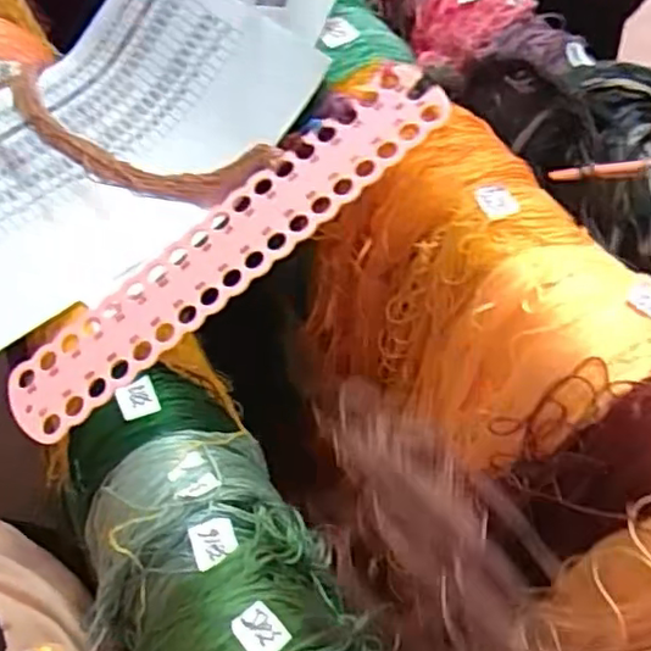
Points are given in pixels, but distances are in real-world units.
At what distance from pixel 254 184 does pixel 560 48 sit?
0.950ft

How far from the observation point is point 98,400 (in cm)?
39.0

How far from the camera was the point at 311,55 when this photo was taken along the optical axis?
0.461 meters

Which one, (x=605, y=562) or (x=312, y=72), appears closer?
(x=605, y=562)

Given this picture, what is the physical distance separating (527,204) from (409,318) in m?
0.094

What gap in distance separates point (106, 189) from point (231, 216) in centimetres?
11.2

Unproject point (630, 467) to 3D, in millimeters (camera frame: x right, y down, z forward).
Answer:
(123, 57, 290)

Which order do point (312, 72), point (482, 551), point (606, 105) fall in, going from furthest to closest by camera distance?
point (606, 105)
point (312, 72)
point (482, 551)

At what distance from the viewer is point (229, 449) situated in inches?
15.11

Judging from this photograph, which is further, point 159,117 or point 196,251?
point 159,117

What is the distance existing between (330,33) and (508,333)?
237 millimetres

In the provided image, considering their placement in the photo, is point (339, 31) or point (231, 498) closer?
point (231, 498)

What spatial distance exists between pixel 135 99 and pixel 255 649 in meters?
0.383

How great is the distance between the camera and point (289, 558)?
0.345 m

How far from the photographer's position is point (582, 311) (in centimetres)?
32.4

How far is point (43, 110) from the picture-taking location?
0.524m

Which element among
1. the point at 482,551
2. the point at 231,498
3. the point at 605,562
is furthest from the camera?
the point at 231,498

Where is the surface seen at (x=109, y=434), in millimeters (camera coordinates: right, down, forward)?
(-112, 57, 373)

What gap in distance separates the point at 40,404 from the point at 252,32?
279mm

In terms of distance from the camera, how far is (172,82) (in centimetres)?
51.2

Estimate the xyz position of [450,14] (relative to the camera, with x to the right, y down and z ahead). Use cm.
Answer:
(10.3, -25.6, 61.8)

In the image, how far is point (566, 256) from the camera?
1.155 feet

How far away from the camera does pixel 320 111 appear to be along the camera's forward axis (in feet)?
1.430
